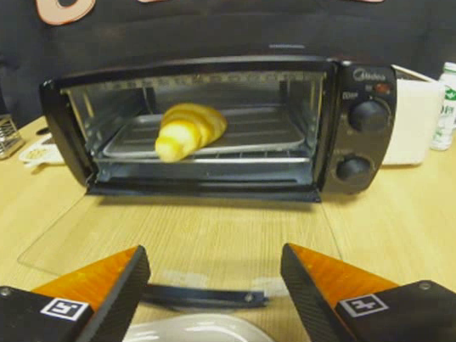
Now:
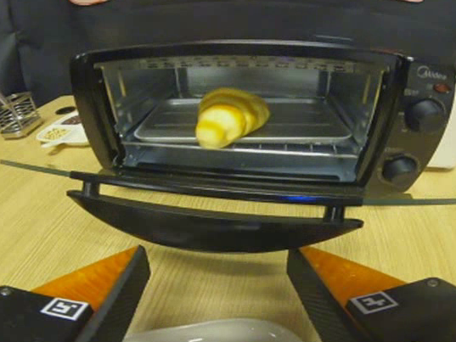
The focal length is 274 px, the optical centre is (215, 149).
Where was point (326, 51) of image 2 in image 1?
[268, 64]
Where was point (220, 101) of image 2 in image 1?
[177, 117]
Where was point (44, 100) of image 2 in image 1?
[24, 121]
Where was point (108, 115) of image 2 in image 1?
[78, 136]
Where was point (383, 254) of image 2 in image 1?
[349, 252]
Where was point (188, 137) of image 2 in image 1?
[151, 151]
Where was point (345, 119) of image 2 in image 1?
[300, 124]
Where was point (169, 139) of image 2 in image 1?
[135, 154]
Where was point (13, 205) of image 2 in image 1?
[1, 223]
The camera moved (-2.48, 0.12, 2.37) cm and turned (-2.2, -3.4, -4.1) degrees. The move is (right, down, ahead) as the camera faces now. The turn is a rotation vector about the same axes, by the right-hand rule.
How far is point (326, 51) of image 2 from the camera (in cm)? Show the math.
In image 1: (268, 64)
Lens distortion: too large to triangulate
Estimated depth ≈ 19.9 cm
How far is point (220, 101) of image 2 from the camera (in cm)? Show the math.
In image 1: (177, 117)
Lens distortion: too large to triangulate
Estimated depth ≈ 27.3 cm
